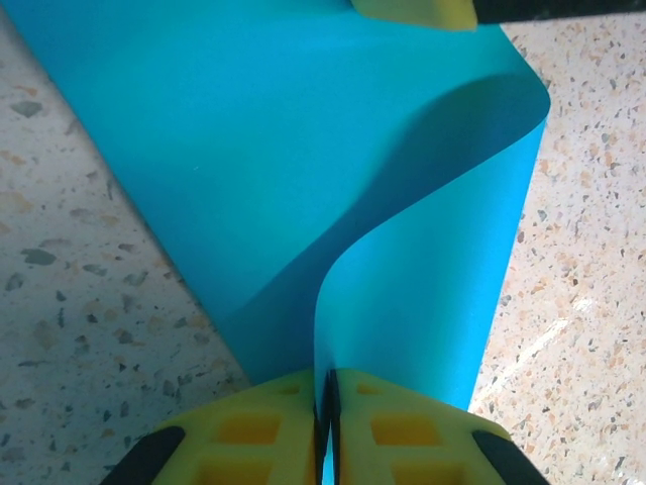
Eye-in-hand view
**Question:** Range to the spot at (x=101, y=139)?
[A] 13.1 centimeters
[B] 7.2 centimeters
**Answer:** B

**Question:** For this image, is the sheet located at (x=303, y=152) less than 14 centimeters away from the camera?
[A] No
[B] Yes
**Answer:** B

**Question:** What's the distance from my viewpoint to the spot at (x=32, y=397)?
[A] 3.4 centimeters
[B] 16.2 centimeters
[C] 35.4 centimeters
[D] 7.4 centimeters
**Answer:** D

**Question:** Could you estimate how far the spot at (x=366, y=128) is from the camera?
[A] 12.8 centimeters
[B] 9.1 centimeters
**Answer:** B

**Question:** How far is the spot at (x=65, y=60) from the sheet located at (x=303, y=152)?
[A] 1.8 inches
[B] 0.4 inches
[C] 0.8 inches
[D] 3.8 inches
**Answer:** A

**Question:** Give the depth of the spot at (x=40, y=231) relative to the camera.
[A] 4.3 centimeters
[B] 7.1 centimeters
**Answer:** B

